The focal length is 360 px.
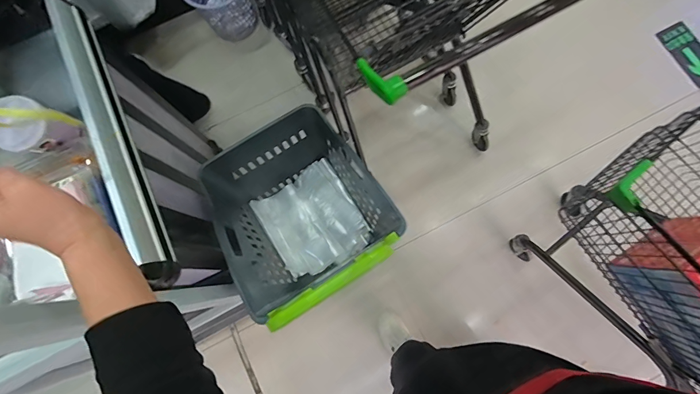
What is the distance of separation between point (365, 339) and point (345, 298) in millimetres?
140

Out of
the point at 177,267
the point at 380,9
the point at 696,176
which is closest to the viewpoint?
the point at 177,267

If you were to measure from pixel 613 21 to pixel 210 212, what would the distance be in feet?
5.626

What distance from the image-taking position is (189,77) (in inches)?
64.24

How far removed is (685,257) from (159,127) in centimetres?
113.1

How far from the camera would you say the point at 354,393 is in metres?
1.104

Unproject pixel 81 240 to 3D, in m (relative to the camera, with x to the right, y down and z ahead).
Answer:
(-0.248, 0.040, 0.337)

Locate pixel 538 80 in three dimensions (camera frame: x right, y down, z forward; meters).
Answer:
(0.990, -0.610, 1.913)

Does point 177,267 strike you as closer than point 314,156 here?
Yes

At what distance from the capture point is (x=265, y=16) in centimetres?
151.7

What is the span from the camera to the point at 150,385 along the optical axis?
0.316 meters

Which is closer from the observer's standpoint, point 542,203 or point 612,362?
point 612,362

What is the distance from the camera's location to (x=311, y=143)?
1173 millimetres

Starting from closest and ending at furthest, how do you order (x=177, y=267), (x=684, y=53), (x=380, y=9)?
(x=177, y=267) < (x=380, y=9) < (x=684, y=53)

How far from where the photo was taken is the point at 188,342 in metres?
0.352

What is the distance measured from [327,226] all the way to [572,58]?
57.87 inches

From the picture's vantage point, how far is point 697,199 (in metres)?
0.909

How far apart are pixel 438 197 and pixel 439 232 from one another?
28.2cm

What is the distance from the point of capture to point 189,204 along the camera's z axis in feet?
2.985

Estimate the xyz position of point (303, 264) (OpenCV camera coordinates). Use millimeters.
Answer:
(-157, 226, 1222)

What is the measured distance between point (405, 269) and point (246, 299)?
64.2 centimetres

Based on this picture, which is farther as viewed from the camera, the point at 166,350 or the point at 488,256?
the point at 488,256

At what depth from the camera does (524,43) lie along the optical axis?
1.766 metres
